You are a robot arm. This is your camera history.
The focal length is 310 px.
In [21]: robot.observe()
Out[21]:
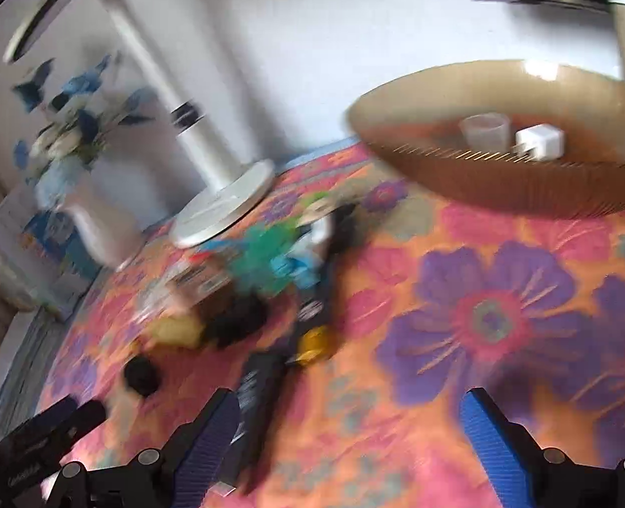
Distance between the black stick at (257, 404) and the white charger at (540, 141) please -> 231 mm
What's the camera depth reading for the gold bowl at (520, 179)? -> 102 mm
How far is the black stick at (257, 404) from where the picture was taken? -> 134 mm
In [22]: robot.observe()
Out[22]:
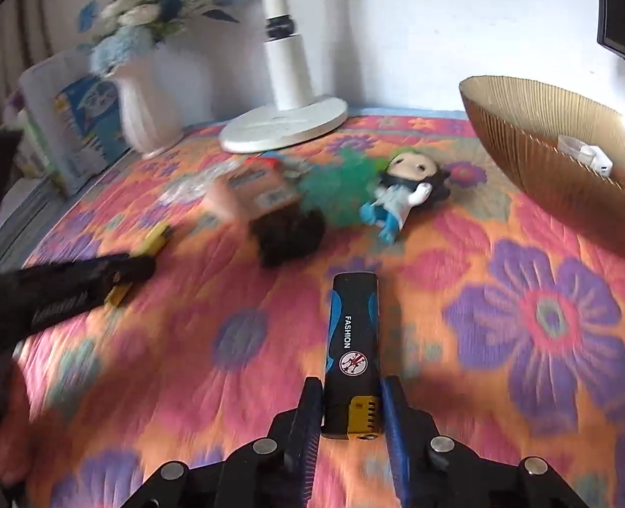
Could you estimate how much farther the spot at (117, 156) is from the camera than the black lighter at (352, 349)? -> 389 mm
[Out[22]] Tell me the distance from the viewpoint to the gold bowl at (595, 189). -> 93 mm
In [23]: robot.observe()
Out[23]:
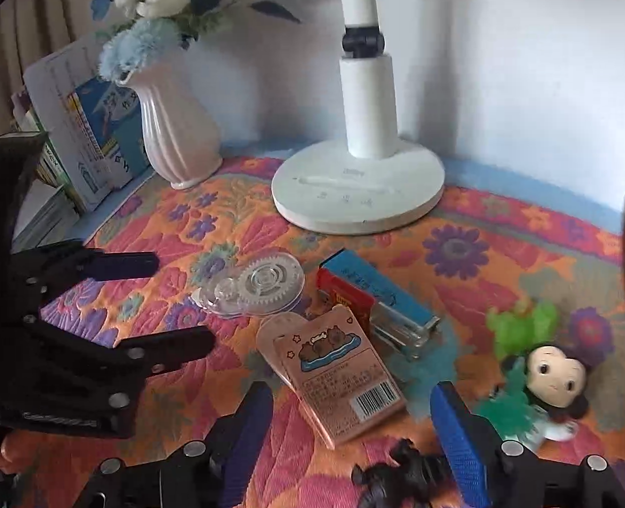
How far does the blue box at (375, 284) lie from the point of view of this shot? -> 163 mm
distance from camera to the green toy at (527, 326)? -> 124 mm
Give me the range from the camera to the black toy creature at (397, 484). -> 92 mm
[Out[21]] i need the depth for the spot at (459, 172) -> 120 mm
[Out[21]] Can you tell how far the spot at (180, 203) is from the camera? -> 508 mm
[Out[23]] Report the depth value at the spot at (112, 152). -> 405 mm
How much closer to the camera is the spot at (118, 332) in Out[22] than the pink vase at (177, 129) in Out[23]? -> 111 mm
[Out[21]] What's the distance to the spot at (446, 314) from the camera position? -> 138 mm
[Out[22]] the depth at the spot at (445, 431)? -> 94 mm
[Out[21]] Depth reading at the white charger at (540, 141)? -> 153 mm
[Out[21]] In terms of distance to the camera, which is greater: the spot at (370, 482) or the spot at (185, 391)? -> the spot at (185, 391)
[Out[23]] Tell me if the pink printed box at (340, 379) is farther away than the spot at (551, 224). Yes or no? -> no
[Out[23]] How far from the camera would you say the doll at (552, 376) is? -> 91 mm
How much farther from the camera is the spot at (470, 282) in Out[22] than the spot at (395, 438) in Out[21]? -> 37 mm
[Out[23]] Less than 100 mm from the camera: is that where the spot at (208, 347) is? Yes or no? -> no
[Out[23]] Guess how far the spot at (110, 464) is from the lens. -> 56 mm
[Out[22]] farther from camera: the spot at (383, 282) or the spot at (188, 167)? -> the spot at (188, 167)
